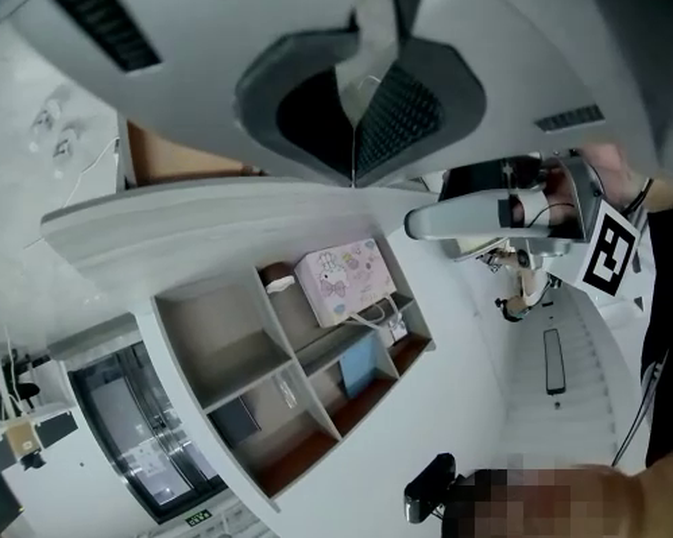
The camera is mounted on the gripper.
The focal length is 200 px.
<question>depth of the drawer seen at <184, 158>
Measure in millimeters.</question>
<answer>252</answer>
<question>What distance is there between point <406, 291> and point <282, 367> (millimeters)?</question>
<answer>639</answer>
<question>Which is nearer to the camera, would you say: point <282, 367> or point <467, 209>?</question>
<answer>point <467, 209></answer>
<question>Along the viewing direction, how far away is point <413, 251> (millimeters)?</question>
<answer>1265</answer>
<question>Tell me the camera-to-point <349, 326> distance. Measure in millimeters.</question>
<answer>748</answer>
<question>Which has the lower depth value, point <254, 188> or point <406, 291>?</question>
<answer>point <254, 188></answer>
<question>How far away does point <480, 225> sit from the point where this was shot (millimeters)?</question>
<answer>123</answer>
